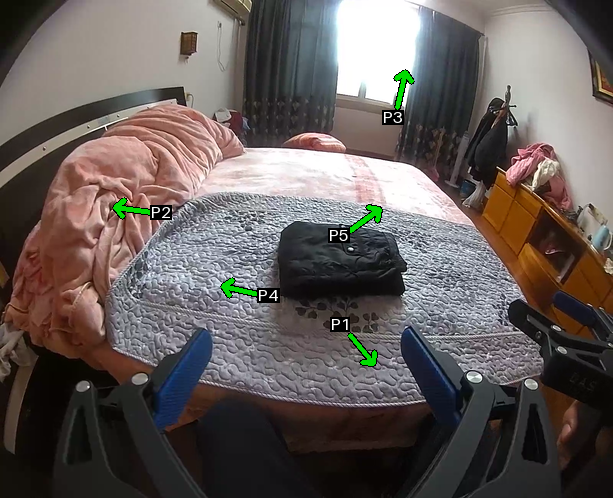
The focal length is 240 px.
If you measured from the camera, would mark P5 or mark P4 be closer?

Mark P4.

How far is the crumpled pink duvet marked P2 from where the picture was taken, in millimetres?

505 millimetres.

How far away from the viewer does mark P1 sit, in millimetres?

441 millimetres.

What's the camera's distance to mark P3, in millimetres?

2415 millimetres.

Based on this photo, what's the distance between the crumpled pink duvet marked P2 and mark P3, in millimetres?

3824 millimetres.

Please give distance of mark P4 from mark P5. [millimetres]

721 millimetres.

